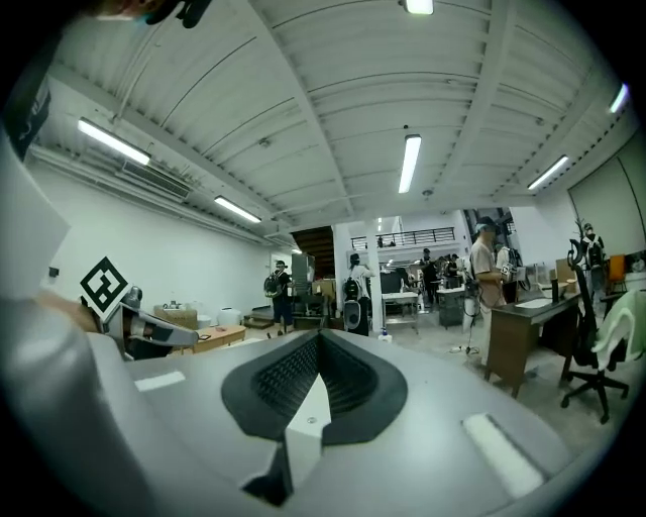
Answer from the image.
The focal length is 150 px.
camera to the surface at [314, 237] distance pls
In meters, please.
Approximately 4.510 m.
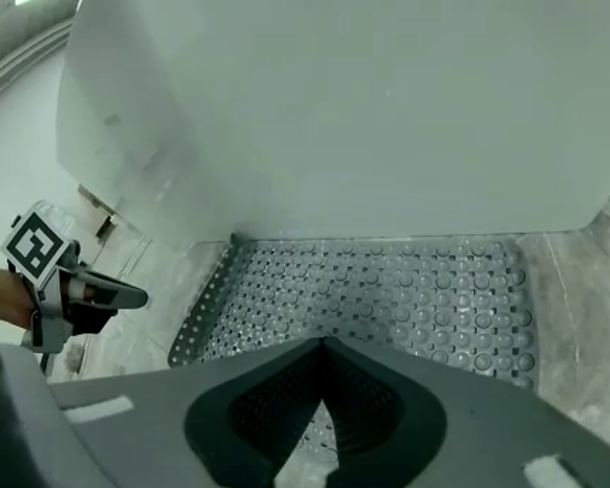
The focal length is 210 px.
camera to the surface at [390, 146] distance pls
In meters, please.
Approximately 0.213 m.
